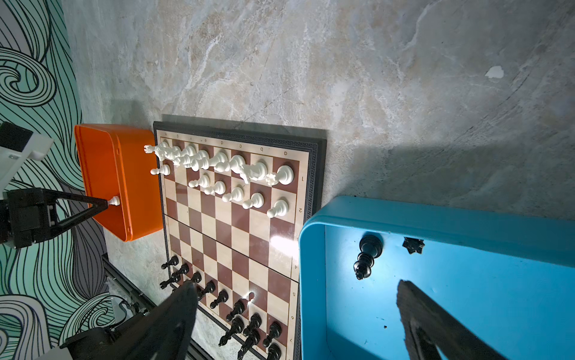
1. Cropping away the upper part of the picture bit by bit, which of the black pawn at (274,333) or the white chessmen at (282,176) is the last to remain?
The black pawn
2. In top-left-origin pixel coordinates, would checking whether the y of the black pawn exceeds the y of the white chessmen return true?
Yes
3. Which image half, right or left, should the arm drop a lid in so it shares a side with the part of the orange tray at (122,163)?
Left
